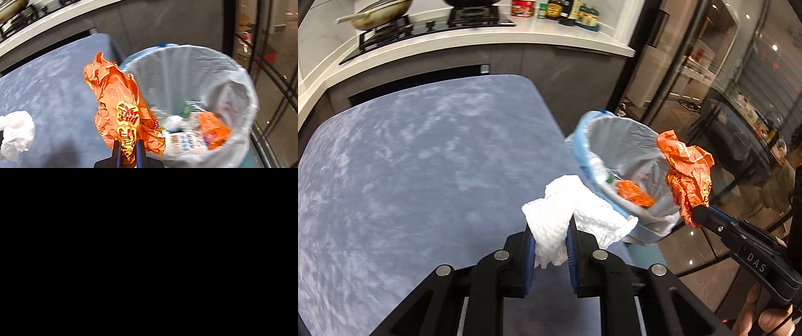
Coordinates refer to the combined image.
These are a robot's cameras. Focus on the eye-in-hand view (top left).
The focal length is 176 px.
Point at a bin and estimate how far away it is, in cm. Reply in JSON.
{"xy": [187, 82], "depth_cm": 39.0}
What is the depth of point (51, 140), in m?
0.27
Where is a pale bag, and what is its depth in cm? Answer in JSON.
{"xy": [226, 88], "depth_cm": 31.1}
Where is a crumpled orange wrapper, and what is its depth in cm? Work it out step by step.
Pixel: (116, 97)
Edge pixels: (94, 123), (142, 97)
Size in pixels = sqrt((142 - 94)^2 + (123 - 97)^2) = 55 px
Physical size ≈ 4.4 cm
Distance = focal length * physical size / size in pixels = 176 * 4.4 / 55 = 14.1 cm
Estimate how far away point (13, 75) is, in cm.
52.4
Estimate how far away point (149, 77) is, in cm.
37.9
